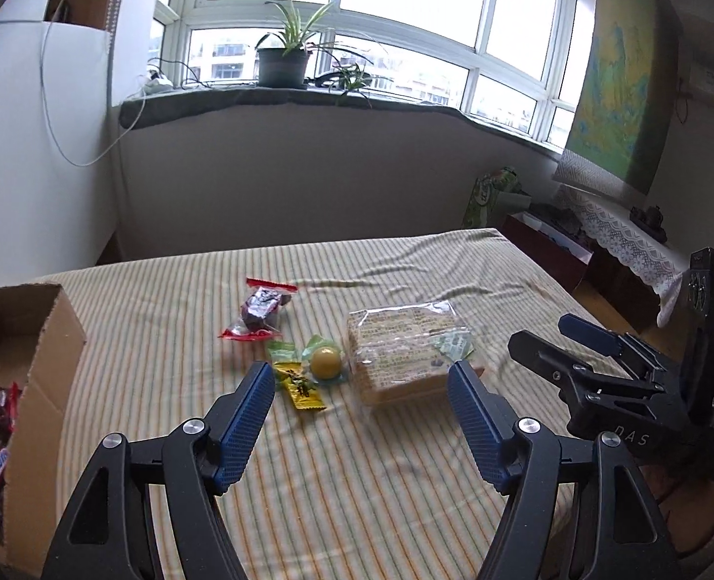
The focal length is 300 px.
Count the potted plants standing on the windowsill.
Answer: One potted plant
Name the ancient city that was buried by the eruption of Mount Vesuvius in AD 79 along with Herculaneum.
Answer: Pompeii
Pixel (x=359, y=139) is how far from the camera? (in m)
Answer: approx. 0.706 m
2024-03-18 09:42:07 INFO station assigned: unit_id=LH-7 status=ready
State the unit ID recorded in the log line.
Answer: The unit ID is LH-7.
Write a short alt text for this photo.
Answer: Black robotic grippers near packaged snacks on a striped cloth by a large window.
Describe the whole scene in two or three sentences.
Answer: Several packaged snacks lie on a striped cloth in a bright room, with a cardboard box at the left edge. Black gripper jaws reach in from the bottom, and another black gripper is visible on the right. Behind the cloth, a wide window with a plant on its sill looks out toward buildings.
